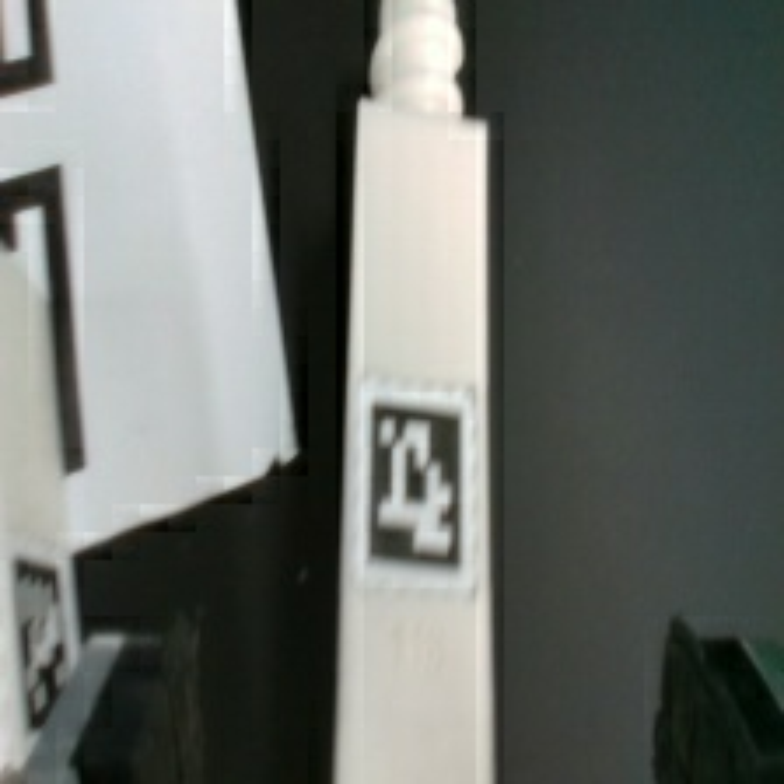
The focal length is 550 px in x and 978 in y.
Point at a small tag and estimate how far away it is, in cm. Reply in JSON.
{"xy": [414, 509], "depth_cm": 11.6}
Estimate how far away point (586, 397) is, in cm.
15.8
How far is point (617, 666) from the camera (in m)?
0.15
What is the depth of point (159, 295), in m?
0.15
